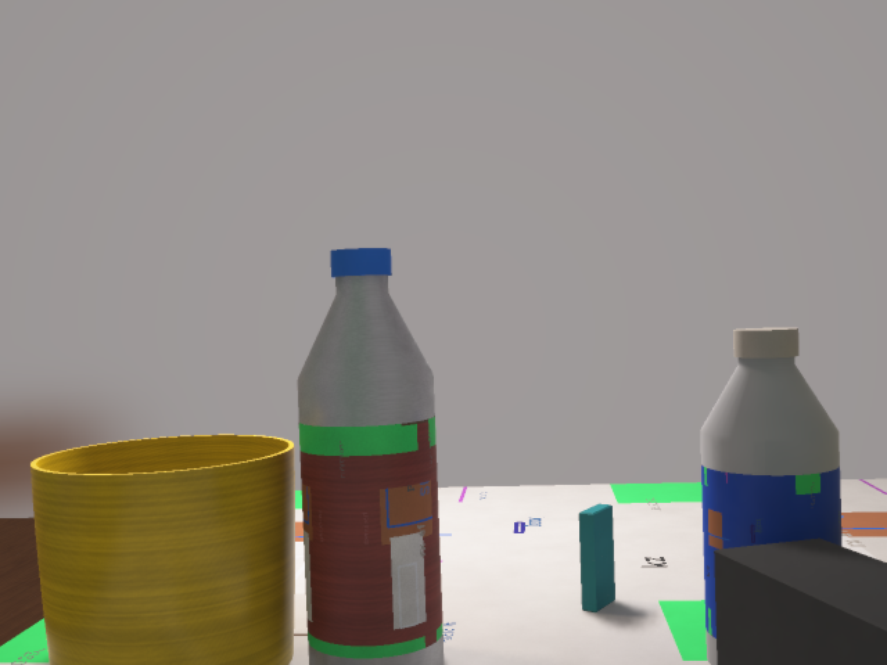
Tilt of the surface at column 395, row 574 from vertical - 0 degrees
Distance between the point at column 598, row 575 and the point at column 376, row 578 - 6 inches
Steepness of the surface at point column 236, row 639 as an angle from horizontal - 87 degrees
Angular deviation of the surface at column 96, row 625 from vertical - 3 degrees
